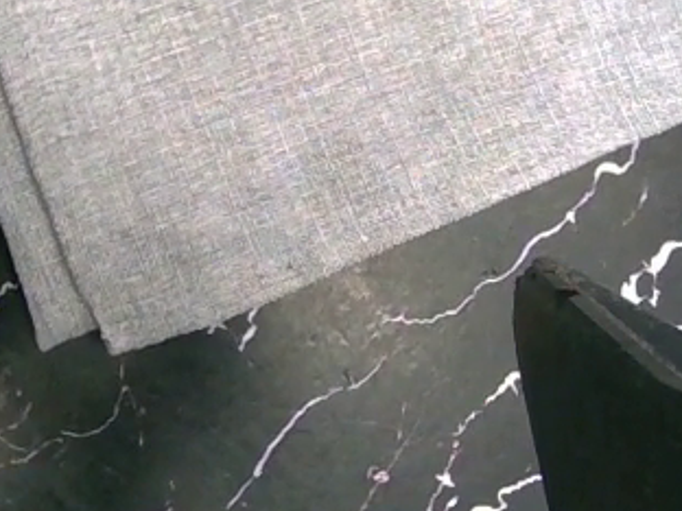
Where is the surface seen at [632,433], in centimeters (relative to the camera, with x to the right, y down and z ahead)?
(3.0, 1.8, 10.2)

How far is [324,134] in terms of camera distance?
0.23m

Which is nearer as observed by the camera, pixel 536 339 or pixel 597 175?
pixel 536 339

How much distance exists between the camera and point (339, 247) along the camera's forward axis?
0.23 metres

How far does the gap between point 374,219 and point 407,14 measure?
5.2cm

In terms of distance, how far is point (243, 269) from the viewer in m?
0.22

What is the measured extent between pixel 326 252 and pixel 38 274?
0.07 m

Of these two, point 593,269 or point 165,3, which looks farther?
point 593,269

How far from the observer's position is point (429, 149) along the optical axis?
231 mm

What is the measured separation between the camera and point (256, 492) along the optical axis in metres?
0.24

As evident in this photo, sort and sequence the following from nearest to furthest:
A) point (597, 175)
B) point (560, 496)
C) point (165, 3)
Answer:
point (560, 496)
point (165, 3)
point (597, 175)

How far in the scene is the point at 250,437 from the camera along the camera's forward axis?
0.24m

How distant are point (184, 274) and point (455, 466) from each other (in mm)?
91

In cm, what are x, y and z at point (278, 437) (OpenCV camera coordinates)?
(-1.6, 4.5, 23.9)

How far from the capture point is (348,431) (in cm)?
24.4

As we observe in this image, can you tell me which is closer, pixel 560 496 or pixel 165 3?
pixel 560 496

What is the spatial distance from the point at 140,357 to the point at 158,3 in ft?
0.27

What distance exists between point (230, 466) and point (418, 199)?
0.261ft

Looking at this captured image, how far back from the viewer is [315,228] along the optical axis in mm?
225

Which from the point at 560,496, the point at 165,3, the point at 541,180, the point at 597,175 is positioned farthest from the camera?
the point at 597,175

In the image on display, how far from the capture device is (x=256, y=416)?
237mm

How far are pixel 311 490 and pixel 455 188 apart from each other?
0.08 metres

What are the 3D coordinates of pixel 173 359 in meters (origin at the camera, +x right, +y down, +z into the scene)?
(-0.041, 0.025, 0.230)
